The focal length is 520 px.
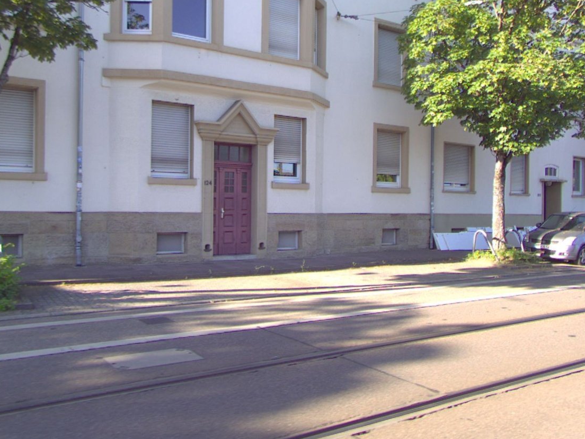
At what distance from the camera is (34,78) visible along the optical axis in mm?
10382

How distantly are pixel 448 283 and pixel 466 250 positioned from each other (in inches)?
190

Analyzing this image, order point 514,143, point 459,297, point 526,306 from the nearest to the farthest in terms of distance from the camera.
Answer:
point 526,306 → point 459,297 → point 514,143

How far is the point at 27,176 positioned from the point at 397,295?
7717mm

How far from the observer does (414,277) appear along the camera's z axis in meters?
12.2

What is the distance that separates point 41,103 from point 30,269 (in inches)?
134

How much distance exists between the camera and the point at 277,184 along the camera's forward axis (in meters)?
13.9

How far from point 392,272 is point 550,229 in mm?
6965

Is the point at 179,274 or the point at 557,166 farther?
the point at 557,166

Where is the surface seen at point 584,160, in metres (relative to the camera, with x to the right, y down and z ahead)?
(12.65, -2.49, 24.49)

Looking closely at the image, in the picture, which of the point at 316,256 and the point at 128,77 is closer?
the point at 128,77

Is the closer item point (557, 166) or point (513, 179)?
point (513, 179)

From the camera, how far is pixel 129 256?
11.6 m

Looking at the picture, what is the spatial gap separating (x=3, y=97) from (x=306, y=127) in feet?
25.3

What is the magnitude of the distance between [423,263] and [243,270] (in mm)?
5340

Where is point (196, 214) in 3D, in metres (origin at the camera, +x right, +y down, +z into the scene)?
(-2.34, -0.11, 12.46)

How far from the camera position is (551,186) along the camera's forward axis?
913 inches

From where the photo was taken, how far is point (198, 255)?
12.5 metres

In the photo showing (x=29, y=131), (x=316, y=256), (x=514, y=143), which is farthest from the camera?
(x=514, y=143)

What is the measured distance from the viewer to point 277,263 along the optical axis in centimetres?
1260

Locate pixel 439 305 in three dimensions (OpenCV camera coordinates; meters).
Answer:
(2.24, 1.28, 8.51)

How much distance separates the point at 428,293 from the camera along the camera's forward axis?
32.1 ft

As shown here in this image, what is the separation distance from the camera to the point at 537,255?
50.7ft
